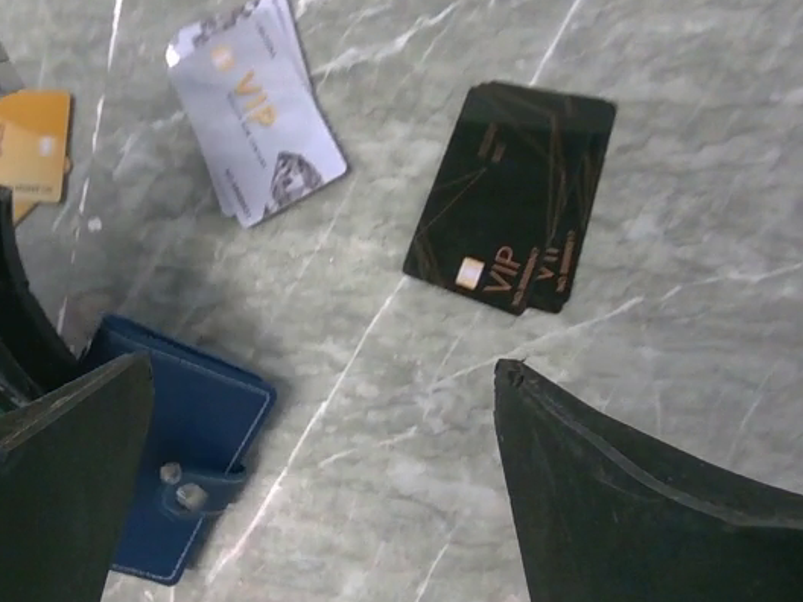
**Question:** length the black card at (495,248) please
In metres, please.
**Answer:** Estimated 0.091 m.

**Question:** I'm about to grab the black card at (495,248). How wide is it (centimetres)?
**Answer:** 6.4 cm or so.

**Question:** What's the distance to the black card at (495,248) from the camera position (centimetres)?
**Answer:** 27.6 cm from the camera.

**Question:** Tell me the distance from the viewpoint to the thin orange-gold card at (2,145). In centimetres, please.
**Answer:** About 32.5 cm.

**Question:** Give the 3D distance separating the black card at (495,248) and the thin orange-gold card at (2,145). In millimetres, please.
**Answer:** Somewhere around 243 mm.

